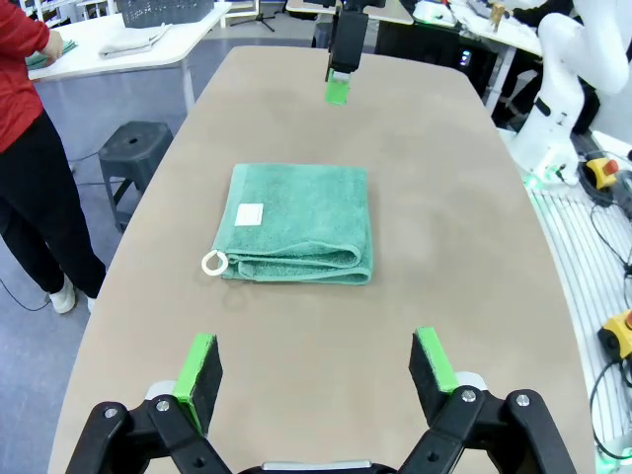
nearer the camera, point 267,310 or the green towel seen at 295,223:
Point 267,310
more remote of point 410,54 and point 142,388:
Point 410,54
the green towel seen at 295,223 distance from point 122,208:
1459 millimeters
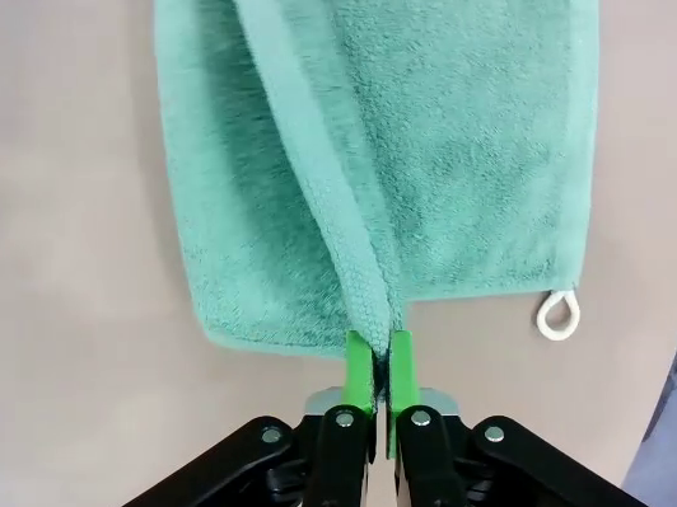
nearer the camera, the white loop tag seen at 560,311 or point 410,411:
Point 410,411
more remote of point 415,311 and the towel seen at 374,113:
Point 415,311
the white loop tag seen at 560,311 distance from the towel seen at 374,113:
156 millimeters
